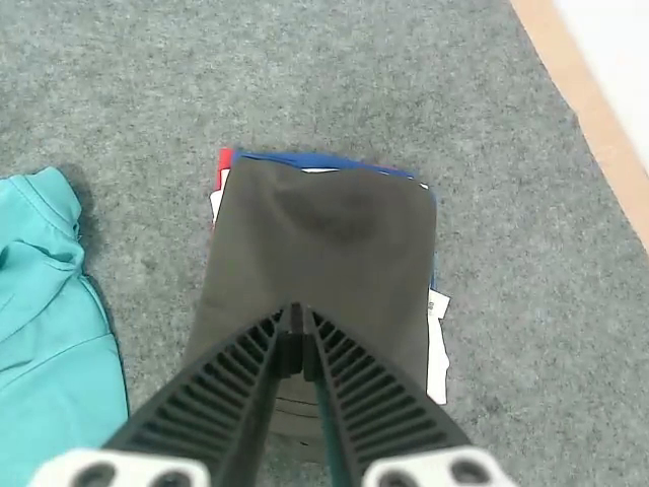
Prompt: Report the point-to-point distance between pixel (x=464, y=464) and the teal shirt near (x=41, y=336).
Response: 31.7 centimetres

Prompt: Report the point-to-point distance between pixel (x=511, y=217) and pixel (x=196, y=388).
Response: 36.0 centimetres

Prompt: Report the point-to-point distance between pixel (x=77, y=438) and pixel (x=373, y=255).
Response: 22.3 centimetres

Prompt: Report the point-to-point distance between pixel (x=226, y=127) and pixel (x=559, y=280).
Response: 30.6 centimetres

